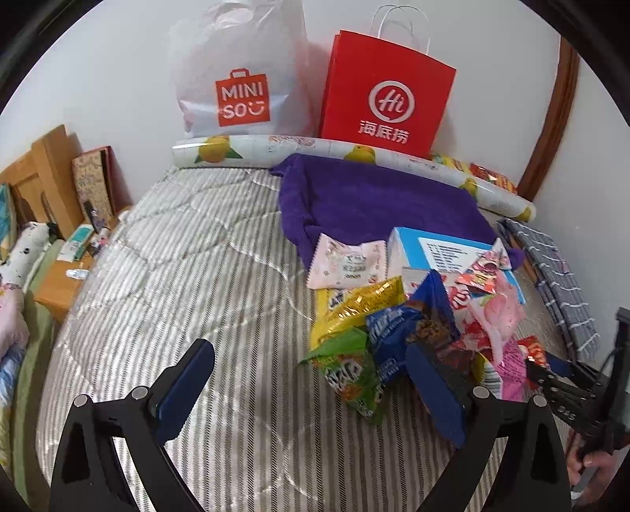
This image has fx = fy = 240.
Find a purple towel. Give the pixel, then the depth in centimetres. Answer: [373, 197], 36.6cm
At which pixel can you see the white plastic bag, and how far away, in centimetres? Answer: [240, 74], 27.3cm
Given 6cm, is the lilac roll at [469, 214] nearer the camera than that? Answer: not in the image
